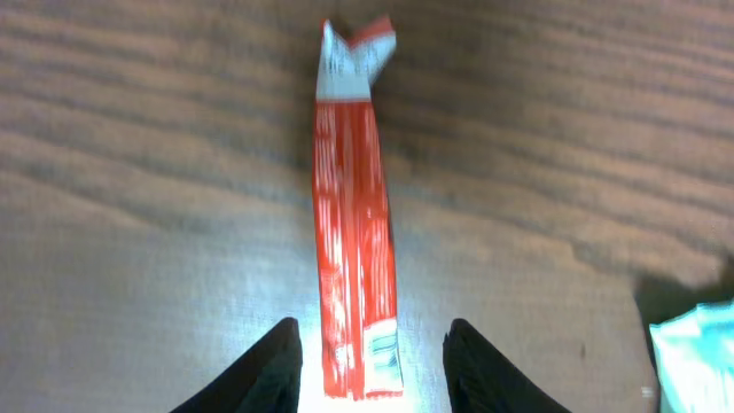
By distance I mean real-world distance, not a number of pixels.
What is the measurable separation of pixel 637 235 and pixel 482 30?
104mm

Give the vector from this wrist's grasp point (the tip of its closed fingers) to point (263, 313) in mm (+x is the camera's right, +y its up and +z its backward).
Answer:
(-42, -9, -55)

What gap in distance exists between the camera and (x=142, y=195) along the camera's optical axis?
13.9 centimetres

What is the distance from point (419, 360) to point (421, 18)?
5.29 inches

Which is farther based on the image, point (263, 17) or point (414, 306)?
point (414, 306)

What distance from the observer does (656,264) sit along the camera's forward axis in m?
0.15

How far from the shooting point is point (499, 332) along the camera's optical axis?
15.6cm

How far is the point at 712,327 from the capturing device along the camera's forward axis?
0.15 meters

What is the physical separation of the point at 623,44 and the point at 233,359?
0.642ft

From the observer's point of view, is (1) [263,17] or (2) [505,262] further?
(2) [505,262]

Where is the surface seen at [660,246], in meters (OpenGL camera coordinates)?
(0.120, -0.016, -0.153)

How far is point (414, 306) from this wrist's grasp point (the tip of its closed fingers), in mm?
61

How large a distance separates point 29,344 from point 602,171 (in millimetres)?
238

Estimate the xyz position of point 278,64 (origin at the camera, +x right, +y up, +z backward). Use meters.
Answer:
(-0.033, 0.051, -0.133)

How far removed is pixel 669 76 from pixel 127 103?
0.20 meters

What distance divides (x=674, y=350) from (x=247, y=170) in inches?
7.29

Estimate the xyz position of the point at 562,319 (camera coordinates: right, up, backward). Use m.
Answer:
(0.081, -0.047, -0.157)

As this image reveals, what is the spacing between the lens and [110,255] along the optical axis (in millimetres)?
143

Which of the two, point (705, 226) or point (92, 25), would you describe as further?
point (705, 226)

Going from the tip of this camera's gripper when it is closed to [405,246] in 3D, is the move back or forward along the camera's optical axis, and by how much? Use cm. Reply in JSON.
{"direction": "forward", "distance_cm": 5.2}

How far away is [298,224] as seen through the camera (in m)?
0.14

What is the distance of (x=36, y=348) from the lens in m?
0.15

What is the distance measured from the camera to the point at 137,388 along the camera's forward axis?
0.15 meters

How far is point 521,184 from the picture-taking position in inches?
5.71

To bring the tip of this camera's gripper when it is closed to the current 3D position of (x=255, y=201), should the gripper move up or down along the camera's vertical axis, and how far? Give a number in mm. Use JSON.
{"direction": "up", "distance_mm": 36}
